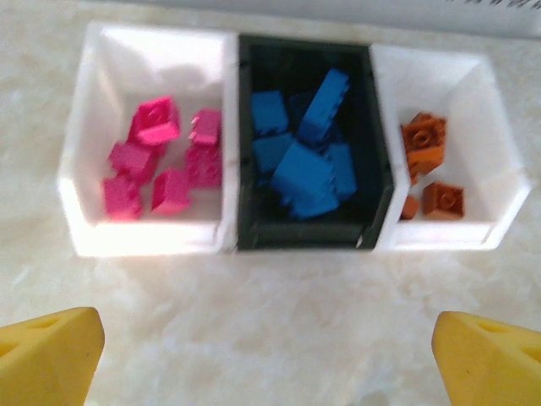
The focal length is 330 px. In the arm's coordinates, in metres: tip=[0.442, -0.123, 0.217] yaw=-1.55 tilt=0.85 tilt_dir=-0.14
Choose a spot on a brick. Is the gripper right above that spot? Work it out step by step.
Brick: at (172, 188)
Spot straight below the gripper: (222, 333)
Gap right in the image ≈ -0.050 m
Gap up in the image ≈ 0.110 m
Image right, in the arm's axes = (cos(yaw), sin(yaw)) = (cos(-1.55), sin(-1.55)) = (0.021, -1.000)
Image up, in the arm's axes = (-sin(yaw), cos(yaw)) = (1.000, 0.021)
Move = gap right × image right + gap up × image up = -0.050 × (0.021, -1.000) + 0.110 × (1.000, 0.021) = (0.109, 0.052) m
Target = tip + move = (0.442, -0.123) + (0.109, 0.052) = (0.551, -0.071) m
Length of the move = √(0.109² + 0.052²) = 0.121 m
Lined up (within 0.02 m)? 0.121 ≥ 0.02, so no
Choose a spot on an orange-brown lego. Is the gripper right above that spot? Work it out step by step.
Orange-brown lego: at (442, 199)
Spot straight below the gripper: (222, 333)
Gap right in the image ≈ 0.204 m
Gap up in the image ≈ 0.124 m
Image right, in the arm's axes = (cos(yaw), sin(yaw)) = (cos(-1.55), sin(-1.55)) = (0.021, -1.000)
Image up, in the arm's axes = (-sin(yaw), cos(yaw)) = (1.000, 0.021)
Move = gap right × image right + gap up × image up = 0.204 × (0.021, -1.000) + 0.124 × (1.000, 0.021) = (0.128, -0.201) m
Target = tip + move = (0.442, -0.123) + (0.128, -0.201) = (0.570, -0.324) m
Length of the move = √(0.128² + (-0.201)²) = 0.238 m
Lined up (within 0.02 m)? 0.238 ≥ 0.02, so no
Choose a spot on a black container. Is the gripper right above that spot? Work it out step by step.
Black container: at (292, 67)
Spot straight below the gripper: (222, 333)
Gap right in the image ≈ 0.046 m
Gap up in the image ≈ 0.228 m
Image right, in the arm's axes = (cos(yaw), sin(yaw)) = (cos(-1.55), sin(-1.55)) = (0.021, -1.000)
Image up, in the arm's axes = (-sin(yaw), cos(yaw)) = (1.000, 0.021)
Move = gap right × image right + gap up × image up = 0.046 × (0.021, -1.000) + 0.228 × (1.000, 0.021) = (0.229, -0.041) m
Target = tip + move = (0.442, -0.123) + (0.229, -0.041) = (0.671, -0.164) m
Length of the move = √(0.229² + (-0.041)²) = 0.233 m
Lined up (within 0.02 m)? 0.233 ≥ 0.02, so no
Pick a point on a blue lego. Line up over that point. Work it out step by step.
Blue lego: at (269, 114)
Spot straight below the gripper: (222, 333)
Gap right in the image ≈ 0.030 m
Gap up in the image ≈ 0.191 m
Image right, in the arm's axes = (cos(yaw), sin(yaw)) = (cos(-1.55), sin(-1.55)) = (0.021, -1.000)
Image up, in the arm's axes = (-sin(yaw), cos(yaw)) = (1.000, 0.021)
Move = gap right × image right + gap up × image up = 0.030 × (0.021, -1.000) + 0.191 × (1.000, 0.021) = (0.192, -0.026) m
Target = tip + move = (0.442, -0.123) + (0.192, -0.026) = (0.634, -0.149) m
Length of the move = √(0.192² + (-0.026)²) = 0.194 m
Lined up before moving (within 0.02 m)? 0.194 ≥ 0.02, so no
